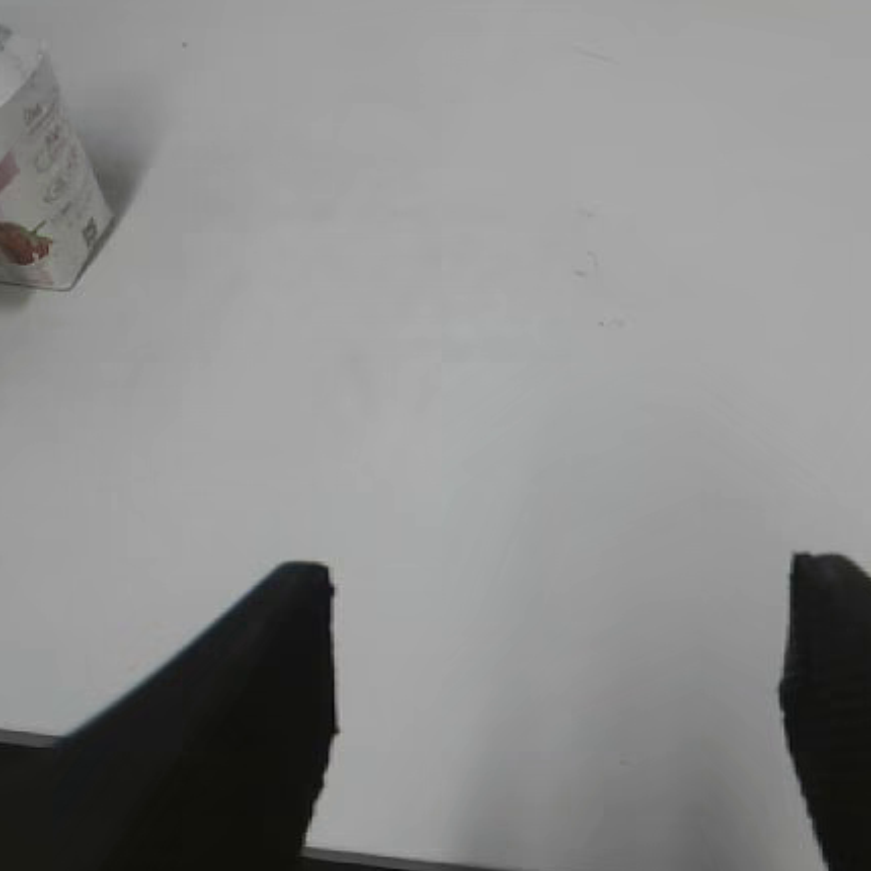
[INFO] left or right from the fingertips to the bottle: left
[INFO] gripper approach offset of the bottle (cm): 30.2
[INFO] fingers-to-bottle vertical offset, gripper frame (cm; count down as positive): -0.9
